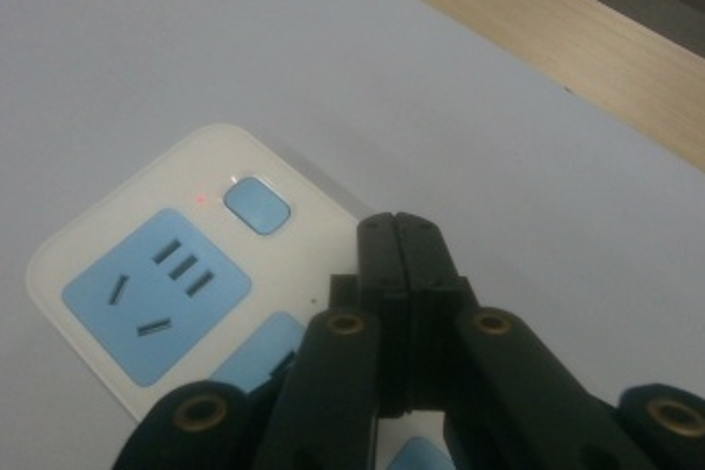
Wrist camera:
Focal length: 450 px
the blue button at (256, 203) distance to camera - 123 millimetres.
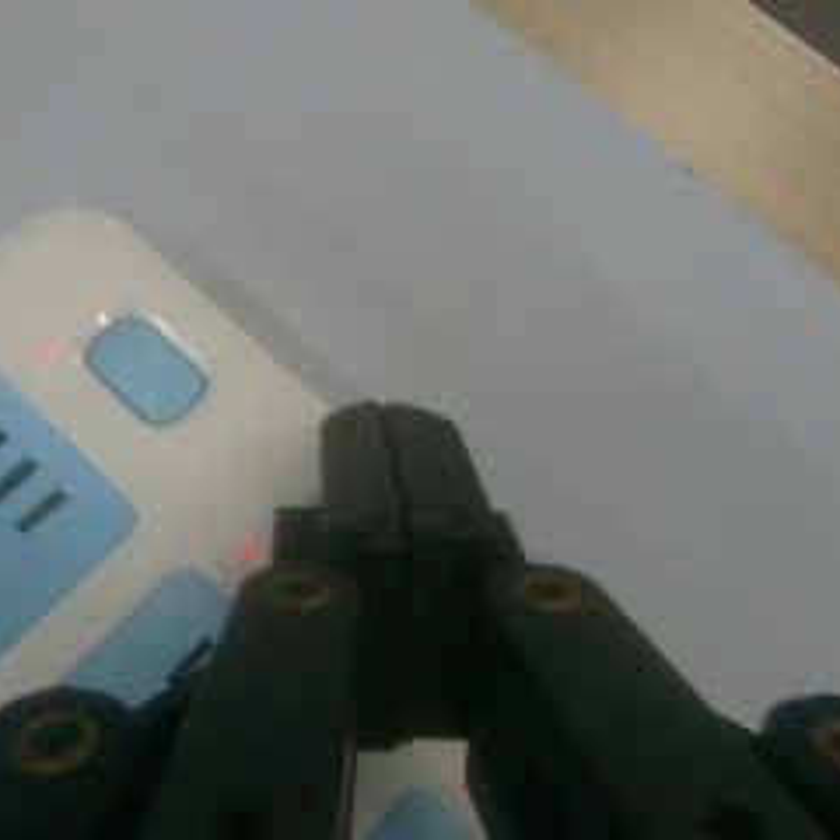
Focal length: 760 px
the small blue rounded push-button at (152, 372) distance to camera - 115 millimetres.
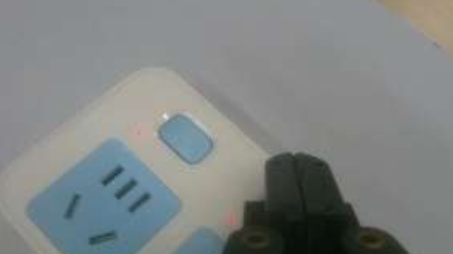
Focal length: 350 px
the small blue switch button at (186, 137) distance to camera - 118 millimetres.
